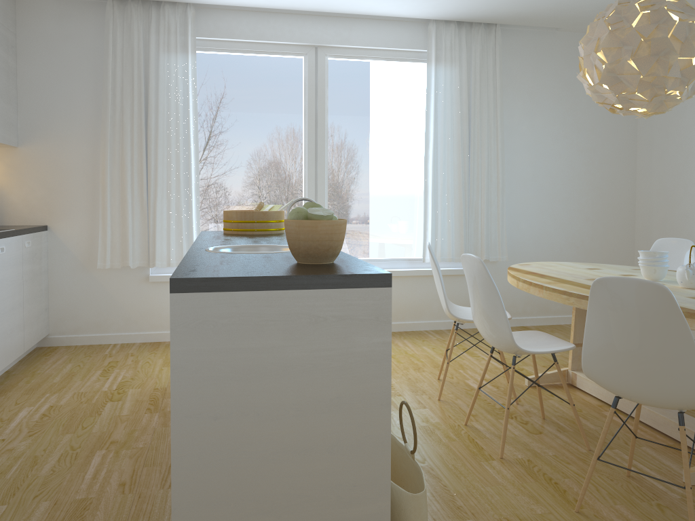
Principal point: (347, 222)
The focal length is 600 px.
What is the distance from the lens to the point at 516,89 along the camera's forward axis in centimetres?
543

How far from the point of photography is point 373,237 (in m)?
5.31

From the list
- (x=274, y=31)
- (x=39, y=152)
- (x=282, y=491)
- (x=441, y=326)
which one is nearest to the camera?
(x=282, y=491)

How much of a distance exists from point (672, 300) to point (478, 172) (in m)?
3.46

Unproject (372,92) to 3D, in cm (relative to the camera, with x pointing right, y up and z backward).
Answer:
(22, 114, -525)

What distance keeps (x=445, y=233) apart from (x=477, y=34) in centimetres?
176

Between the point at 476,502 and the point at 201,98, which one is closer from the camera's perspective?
the point at 476,502

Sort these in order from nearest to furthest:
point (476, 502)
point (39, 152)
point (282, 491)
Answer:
point (282, 491)
point (476, 502)
point (39, 152)

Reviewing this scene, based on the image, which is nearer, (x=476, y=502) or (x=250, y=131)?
(x=476, y=502)

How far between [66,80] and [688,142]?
16.7 feet

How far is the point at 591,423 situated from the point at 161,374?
263 cm

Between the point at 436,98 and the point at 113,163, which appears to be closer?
the point at 113,163

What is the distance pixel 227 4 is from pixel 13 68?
1681 millimetres

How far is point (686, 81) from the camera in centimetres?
287

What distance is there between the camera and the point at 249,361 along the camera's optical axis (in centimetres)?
161

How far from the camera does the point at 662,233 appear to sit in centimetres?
537

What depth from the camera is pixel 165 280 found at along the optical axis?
4.82 m

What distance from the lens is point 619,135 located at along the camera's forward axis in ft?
18.6

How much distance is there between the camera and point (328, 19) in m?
5.06

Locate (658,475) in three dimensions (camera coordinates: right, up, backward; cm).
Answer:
(131, -106, -252)

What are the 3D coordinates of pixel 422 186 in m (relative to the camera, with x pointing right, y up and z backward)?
(0.67, 0.32, -5.38)

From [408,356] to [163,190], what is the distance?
7.53 feet

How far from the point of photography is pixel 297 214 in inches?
75.6
